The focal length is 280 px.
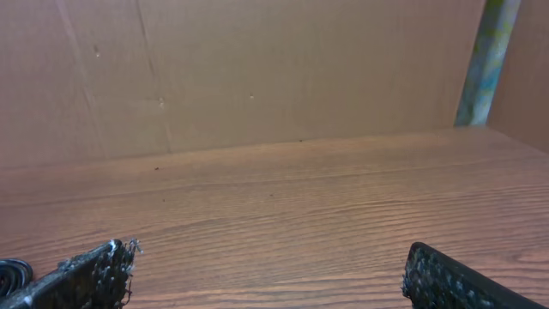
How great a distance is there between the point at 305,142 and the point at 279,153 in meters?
0.077

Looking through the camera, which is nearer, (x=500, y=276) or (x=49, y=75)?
(x=500, y=276)

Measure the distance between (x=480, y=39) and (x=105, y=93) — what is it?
0.788 m

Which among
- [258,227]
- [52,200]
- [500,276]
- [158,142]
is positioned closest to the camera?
[500,276]

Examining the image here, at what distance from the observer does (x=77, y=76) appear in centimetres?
55.3

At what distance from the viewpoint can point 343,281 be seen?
29.3cm

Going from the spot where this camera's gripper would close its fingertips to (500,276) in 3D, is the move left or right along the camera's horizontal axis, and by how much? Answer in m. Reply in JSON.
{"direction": "right", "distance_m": 0.234}

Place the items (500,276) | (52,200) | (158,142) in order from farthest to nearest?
(158,142)
(52,200)
(500,276)

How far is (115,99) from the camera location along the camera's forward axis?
0.577 meters

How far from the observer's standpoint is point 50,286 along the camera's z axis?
2.39 inches

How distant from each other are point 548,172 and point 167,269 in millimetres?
595

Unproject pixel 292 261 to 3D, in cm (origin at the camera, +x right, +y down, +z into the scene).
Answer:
(2.3, 12.6, 32.3)

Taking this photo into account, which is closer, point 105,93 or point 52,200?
point 52,200

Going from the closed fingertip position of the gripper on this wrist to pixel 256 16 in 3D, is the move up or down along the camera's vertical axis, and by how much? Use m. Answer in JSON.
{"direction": "up", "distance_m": 0.295}

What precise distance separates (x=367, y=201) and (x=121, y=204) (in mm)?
391

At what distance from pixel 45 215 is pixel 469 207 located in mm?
642

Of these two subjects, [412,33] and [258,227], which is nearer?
[258,227]

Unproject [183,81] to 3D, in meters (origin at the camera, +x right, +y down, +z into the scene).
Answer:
(-0.183, -0.148, 0.571)

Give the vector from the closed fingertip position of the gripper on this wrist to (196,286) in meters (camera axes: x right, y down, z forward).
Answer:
(-0.082, 0.110, 0.207)

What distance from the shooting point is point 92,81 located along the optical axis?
1.835 ft

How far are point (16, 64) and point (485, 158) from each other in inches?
35.62

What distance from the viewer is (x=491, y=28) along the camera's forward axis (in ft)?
1.861

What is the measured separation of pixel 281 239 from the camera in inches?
13.98

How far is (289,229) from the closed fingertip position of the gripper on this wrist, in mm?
287

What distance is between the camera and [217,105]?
23.48 inches

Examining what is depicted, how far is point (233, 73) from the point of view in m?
0.571

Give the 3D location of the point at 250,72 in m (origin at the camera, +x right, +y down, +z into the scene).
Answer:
(-0.044, -0.165, 0.573)
